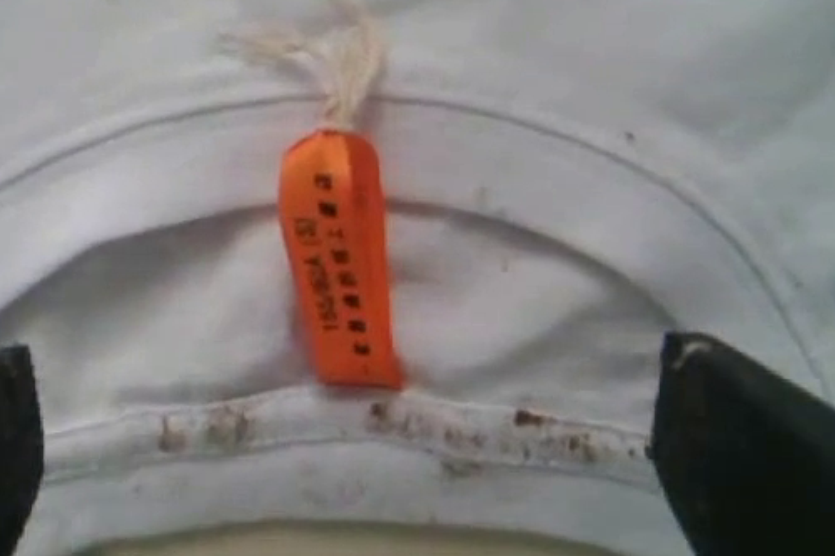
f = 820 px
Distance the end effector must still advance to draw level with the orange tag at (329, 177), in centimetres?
2.1

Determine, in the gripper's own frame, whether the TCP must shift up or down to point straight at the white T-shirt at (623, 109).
up

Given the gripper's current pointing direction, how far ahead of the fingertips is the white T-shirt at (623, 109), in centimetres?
4.0

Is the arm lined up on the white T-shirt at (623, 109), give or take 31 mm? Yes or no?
no

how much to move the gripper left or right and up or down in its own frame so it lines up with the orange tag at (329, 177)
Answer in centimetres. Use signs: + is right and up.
(-0.3, 2.7)

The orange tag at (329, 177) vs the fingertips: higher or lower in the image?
higher

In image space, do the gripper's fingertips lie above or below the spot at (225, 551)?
above

